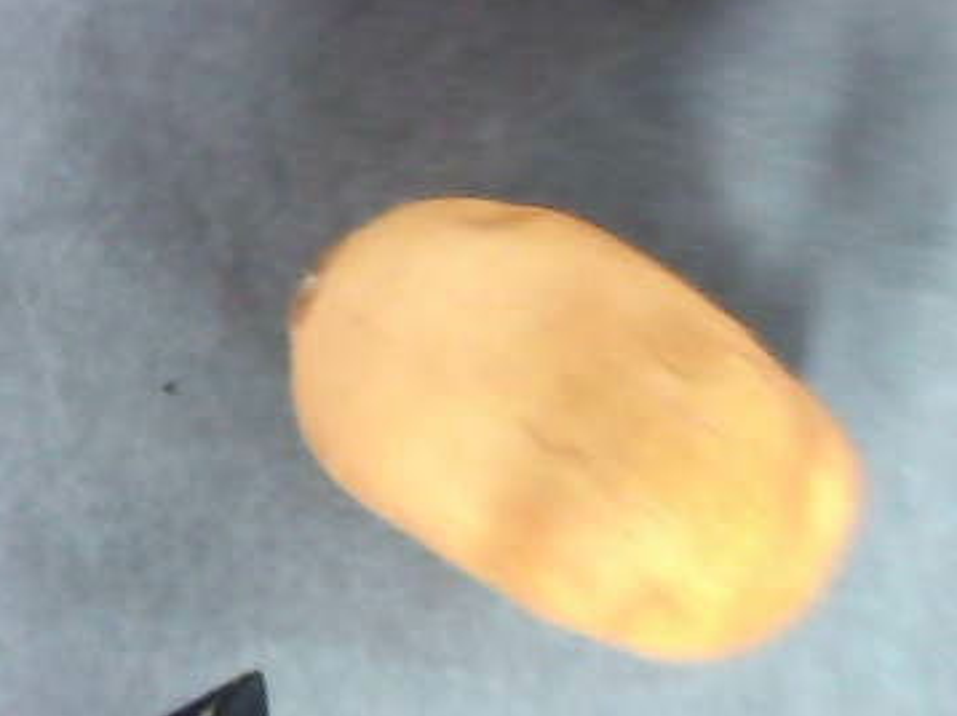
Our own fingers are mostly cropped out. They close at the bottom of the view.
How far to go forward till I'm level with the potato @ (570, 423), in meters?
approx. 0.044 m
